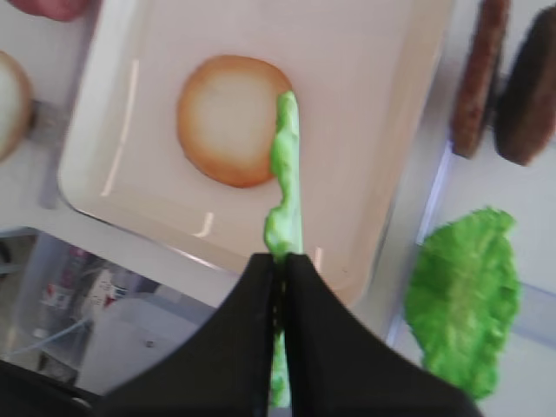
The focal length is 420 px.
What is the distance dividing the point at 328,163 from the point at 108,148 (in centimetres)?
18.6

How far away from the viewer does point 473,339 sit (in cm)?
22.2

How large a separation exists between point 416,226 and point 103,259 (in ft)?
0.856

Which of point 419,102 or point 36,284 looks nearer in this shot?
point 419,102

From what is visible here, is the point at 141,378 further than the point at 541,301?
No

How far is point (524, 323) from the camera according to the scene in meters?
0.288

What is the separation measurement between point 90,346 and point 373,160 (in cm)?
28.6

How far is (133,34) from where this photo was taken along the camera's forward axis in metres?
0.352

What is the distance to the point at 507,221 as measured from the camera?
23.4 cm

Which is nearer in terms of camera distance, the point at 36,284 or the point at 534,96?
the point at 534,96

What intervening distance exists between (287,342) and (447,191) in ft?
0.748

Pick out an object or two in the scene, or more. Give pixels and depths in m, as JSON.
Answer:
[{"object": "leaf", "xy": [287, 174], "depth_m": 0.135}]

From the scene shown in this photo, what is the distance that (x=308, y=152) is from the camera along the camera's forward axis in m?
0.320

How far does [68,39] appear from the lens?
366 mm

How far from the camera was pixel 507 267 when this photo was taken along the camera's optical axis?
0.222 m

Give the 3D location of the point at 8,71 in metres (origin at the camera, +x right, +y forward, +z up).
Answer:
(-0.210, 0.330, 0.096)

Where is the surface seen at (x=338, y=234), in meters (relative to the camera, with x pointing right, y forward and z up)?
(0.043, 0.315, -0.030)

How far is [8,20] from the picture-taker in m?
0.380
